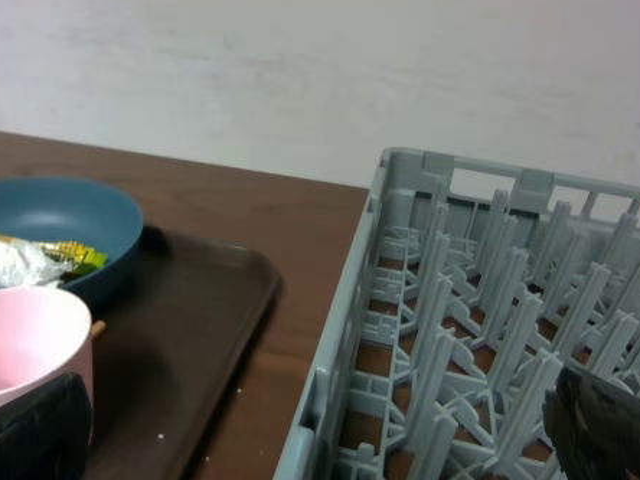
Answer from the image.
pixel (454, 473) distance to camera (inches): 9.9
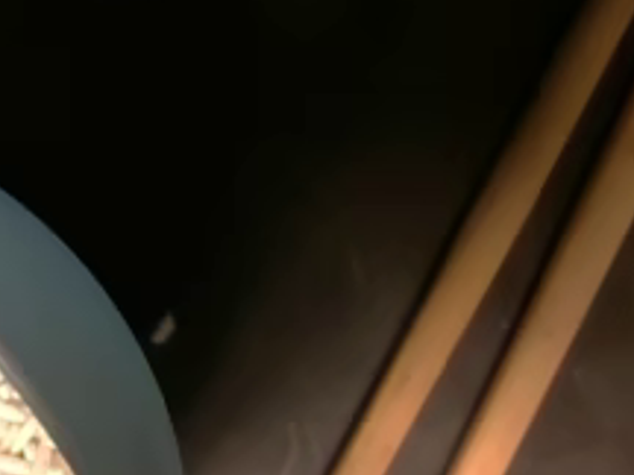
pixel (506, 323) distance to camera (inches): 5.8
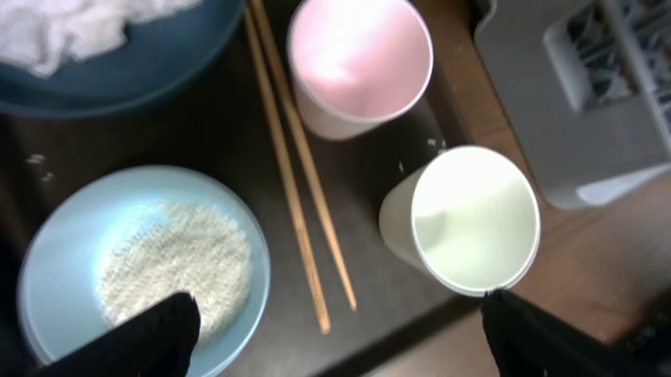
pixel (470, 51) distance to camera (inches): 11.4
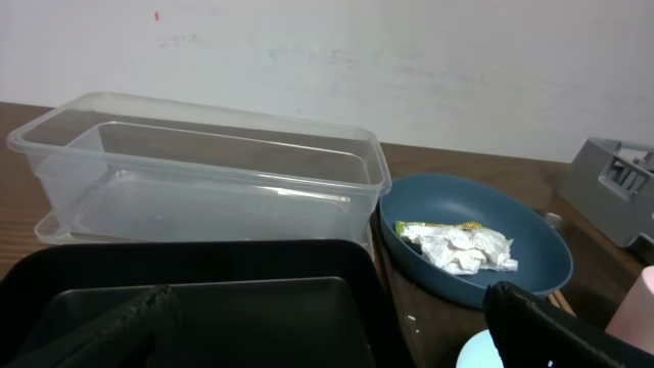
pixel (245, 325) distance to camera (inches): 10.4
